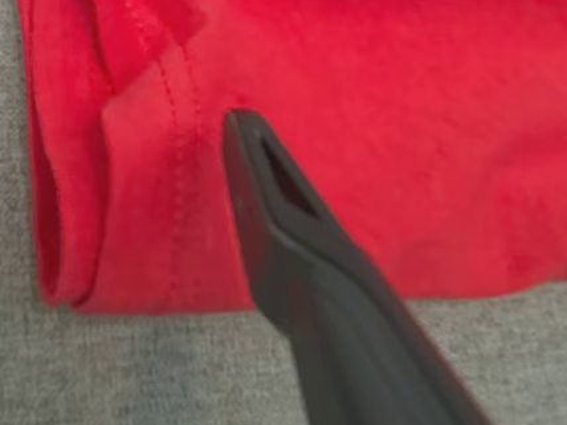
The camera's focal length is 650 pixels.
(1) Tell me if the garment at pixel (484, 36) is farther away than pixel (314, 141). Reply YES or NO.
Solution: YES
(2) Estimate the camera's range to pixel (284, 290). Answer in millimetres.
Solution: Its depth is about 90 mm.
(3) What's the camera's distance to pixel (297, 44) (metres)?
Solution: Close to 0.145 m.
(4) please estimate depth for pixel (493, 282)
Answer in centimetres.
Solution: About 15.9 cm.
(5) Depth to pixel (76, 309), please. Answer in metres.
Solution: Roughly 0.112 m from the viewpoint.
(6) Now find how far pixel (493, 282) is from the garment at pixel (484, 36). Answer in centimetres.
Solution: Close to 5.6 cm.
